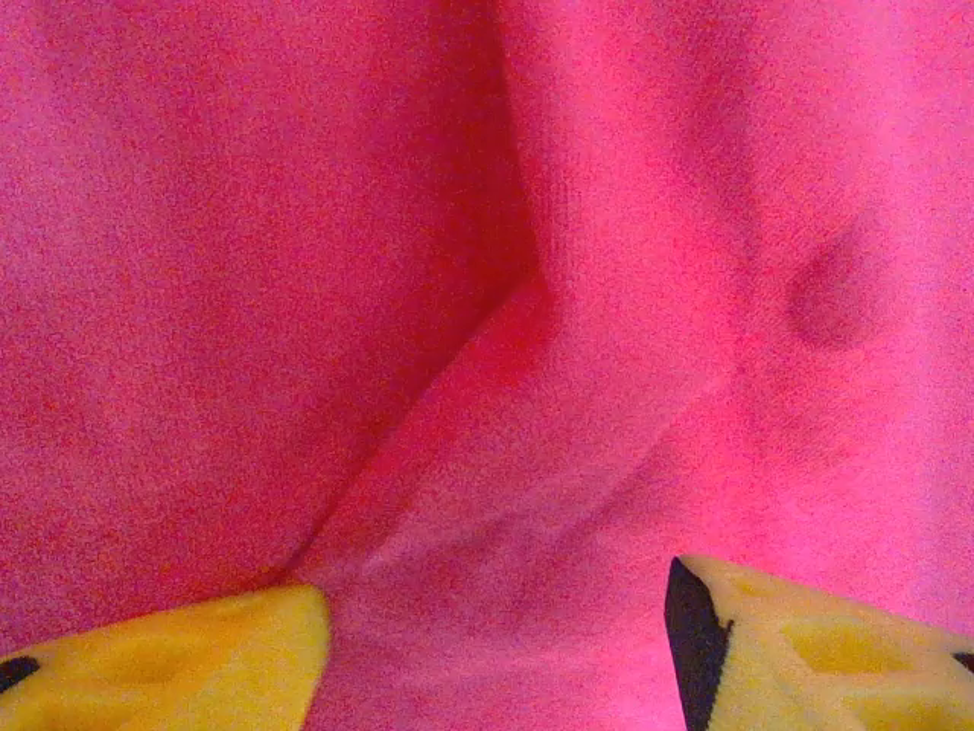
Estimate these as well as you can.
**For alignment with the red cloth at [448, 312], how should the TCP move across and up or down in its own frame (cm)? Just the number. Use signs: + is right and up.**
-0.6, 4.2

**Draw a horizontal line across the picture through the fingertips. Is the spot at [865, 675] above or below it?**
below

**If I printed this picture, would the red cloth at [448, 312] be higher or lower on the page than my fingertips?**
higher

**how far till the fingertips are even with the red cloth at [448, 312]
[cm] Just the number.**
1.0

